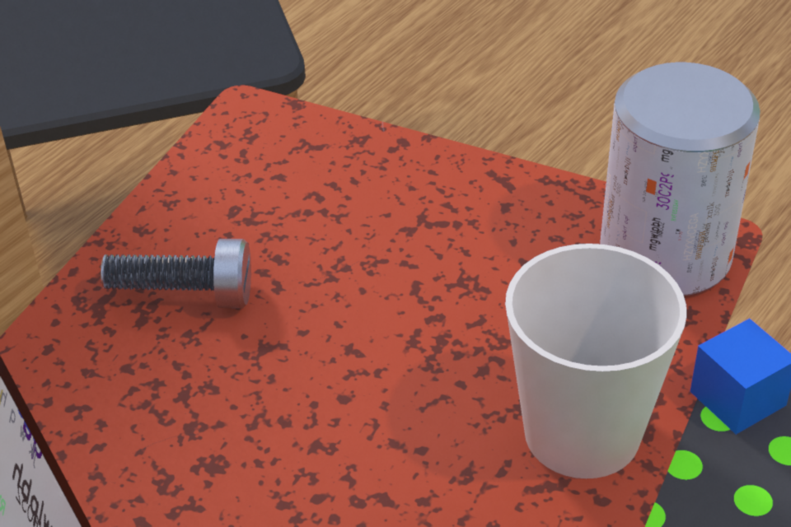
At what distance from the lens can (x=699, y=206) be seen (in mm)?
739

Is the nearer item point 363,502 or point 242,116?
point 363,502

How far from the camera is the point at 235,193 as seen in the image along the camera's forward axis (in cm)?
86.1

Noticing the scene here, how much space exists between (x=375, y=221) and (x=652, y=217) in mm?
172

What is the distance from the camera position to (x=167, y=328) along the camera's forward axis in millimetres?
780

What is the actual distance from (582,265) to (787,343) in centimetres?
142.9

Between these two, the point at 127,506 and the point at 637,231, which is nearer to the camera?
the point at 127,506

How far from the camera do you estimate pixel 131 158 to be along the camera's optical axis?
2375mm

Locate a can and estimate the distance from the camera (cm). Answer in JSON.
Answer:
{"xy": [680, 170], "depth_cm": 72.3}

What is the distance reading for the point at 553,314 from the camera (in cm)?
70.3

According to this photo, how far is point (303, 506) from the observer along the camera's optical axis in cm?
69.1

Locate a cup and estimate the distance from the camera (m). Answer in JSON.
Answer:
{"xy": [591, 328], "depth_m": 0.713}

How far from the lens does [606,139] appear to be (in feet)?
7.818

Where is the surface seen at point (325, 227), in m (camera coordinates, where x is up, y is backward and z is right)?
(0.021, -0.837, -0.041)

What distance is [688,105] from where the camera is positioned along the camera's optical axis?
73.4 centimetres

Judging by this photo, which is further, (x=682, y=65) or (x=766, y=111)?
(x=766, y=111)

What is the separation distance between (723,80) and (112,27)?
1232mm

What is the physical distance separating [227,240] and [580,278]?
0.656 feet

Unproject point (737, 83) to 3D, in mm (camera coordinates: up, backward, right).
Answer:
(94, -746, 178)
